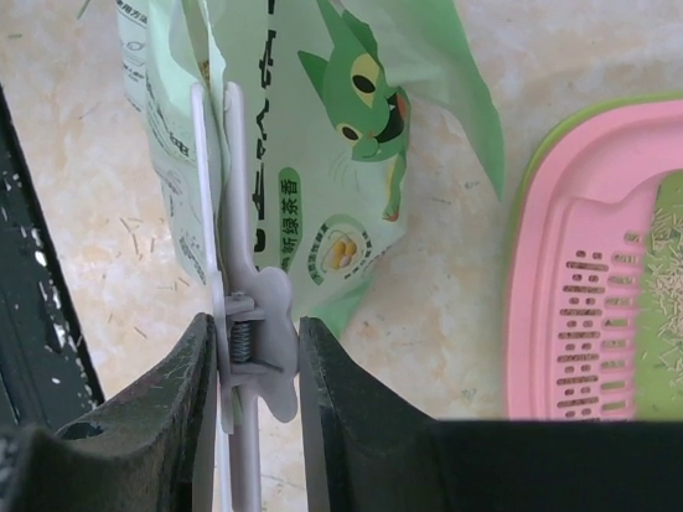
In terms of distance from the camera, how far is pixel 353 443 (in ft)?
0.211

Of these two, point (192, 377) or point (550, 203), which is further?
point (550, 203)

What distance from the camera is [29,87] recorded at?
1.231 ft

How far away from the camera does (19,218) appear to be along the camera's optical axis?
14.97 inches

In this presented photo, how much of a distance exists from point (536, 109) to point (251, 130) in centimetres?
30.1

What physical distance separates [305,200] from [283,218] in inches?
0.64

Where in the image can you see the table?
(128,241)

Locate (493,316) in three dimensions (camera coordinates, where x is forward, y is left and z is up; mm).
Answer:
(409, -111, -45)

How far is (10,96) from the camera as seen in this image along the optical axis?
0.375m

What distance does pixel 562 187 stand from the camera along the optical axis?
30.5 cm

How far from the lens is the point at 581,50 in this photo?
39.8cm

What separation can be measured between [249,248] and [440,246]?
0.874 feet

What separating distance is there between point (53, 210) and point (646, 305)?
0.442m

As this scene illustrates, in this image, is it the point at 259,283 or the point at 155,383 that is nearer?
the point at 155,383

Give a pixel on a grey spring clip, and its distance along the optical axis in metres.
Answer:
(251, 310), 0.151 metres

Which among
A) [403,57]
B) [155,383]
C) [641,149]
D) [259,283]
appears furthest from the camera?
[641,149]

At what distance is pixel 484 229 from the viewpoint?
404 mm

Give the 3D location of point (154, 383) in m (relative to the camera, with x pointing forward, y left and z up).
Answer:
(0.092, 0.033, -0.023)

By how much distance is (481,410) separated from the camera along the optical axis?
0.417 metres
